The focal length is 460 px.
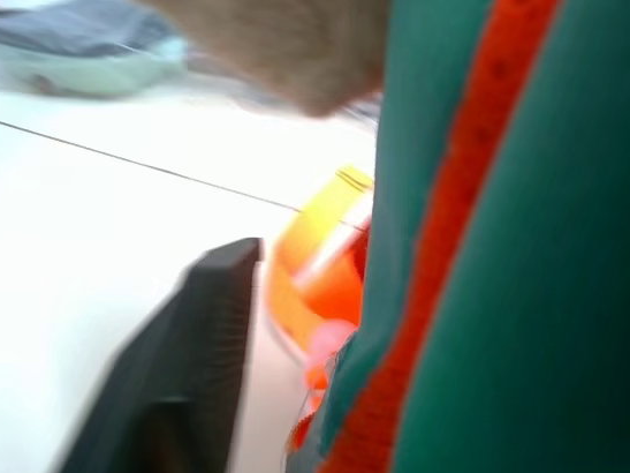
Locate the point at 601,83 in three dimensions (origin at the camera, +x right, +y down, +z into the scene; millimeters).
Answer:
(32, -17, 48)

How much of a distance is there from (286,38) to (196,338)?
53 millimetres

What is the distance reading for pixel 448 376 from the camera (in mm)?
61

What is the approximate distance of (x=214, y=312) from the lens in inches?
3.02

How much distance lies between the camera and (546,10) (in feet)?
0.154

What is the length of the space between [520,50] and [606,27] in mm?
10

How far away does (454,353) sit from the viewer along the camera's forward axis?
0.059 m

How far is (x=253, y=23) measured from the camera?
0.078 metres

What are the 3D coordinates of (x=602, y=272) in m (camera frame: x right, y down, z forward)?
(0.031, 0.004, 0.048)

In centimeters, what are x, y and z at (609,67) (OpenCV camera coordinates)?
(3.2, -1.9, 4.8)

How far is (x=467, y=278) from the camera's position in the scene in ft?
0.186

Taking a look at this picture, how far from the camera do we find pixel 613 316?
0.159 ft

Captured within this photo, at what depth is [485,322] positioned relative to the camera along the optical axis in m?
0.055

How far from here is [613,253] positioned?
1.87 inches
